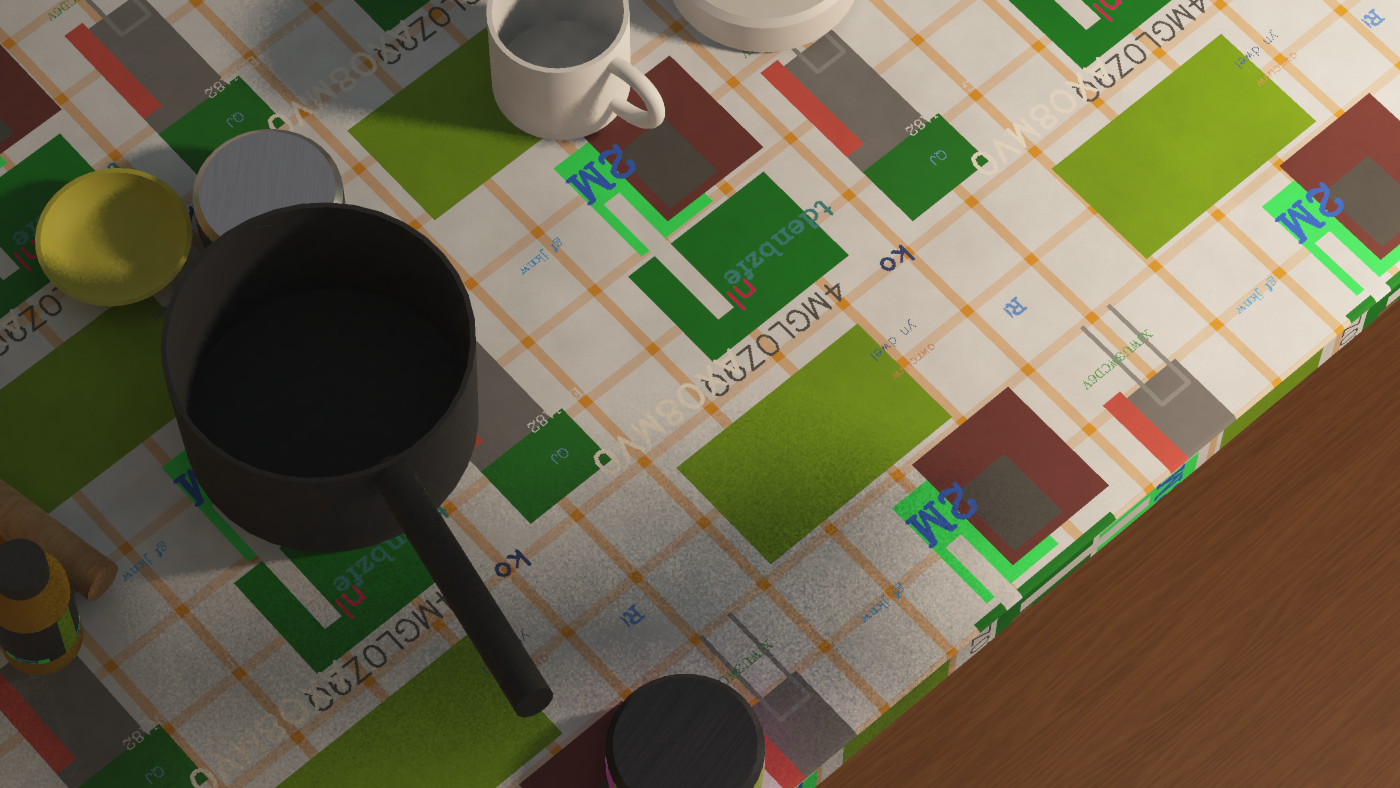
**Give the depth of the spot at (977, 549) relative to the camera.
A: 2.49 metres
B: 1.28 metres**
A

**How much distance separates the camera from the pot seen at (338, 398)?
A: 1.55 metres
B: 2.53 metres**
B

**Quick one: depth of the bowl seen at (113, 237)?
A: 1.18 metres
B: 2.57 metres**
B

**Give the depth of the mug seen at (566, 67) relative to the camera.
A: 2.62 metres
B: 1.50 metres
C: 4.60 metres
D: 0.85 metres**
A

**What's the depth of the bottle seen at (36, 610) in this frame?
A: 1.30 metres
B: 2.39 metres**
B

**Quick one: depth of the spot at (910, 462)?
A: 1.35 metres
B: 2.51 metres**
B

